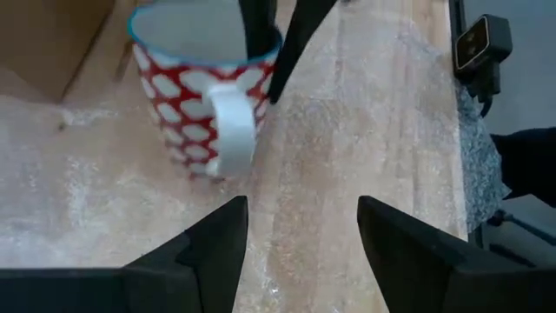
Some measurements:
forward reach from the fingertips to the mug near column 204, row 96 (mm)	43
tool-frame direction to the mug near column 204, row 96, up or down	up
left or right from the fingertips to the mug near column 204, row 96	left
